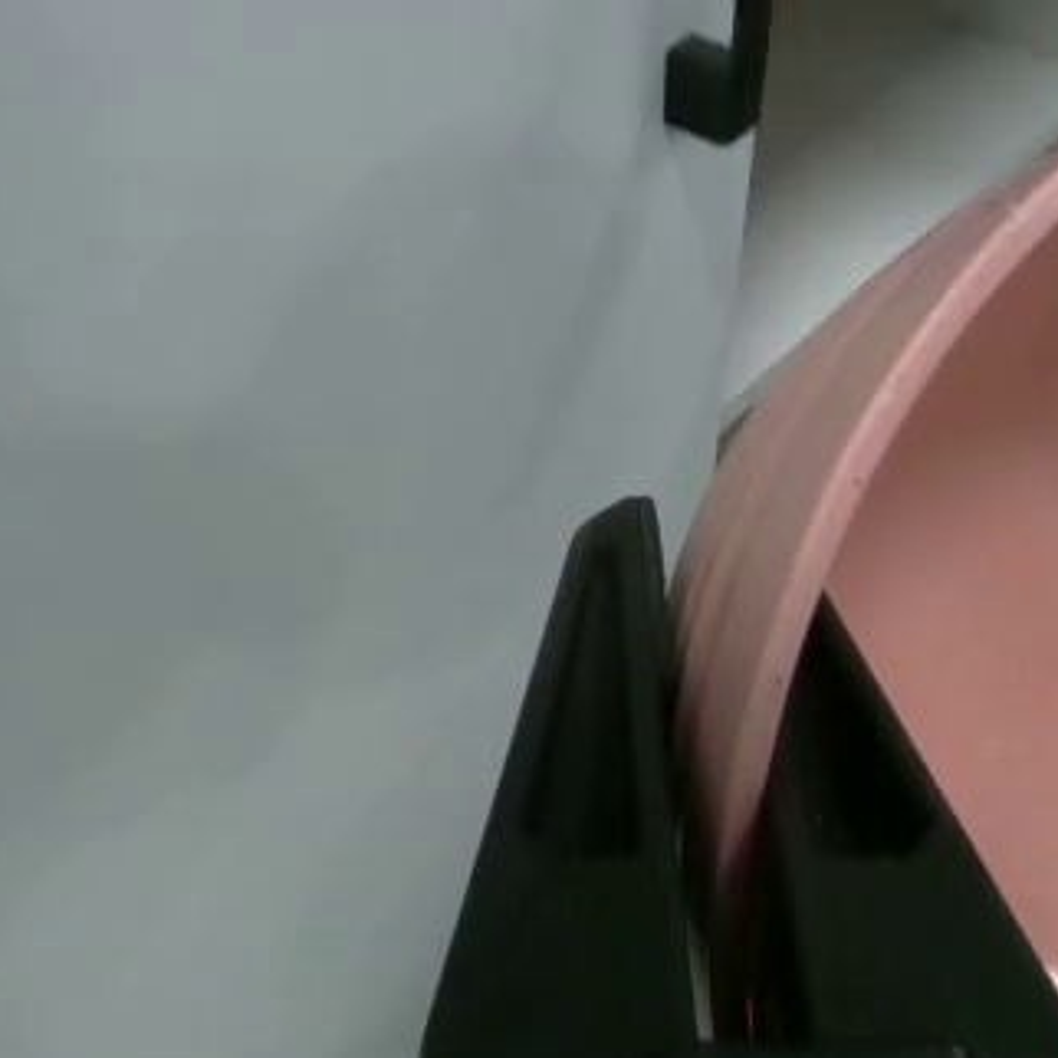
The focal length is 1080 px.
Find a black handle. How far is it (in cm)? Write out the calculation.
Position in the image: (717, 70)
Endpoints: (670, 62), (764, 75)
Size in pixels = √((764 − 670)² + (75 − 62)²) = 95 px
Actual size ≈ 2.3 cm
Depth = focal length × actual size ÷ size in pixels = 1080 × 2.3 ÷ 95 = 26.1 cm
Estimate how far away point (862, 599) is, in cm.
14.4
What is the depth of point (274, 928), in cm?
35.4
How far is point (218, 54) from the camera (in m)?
0.176
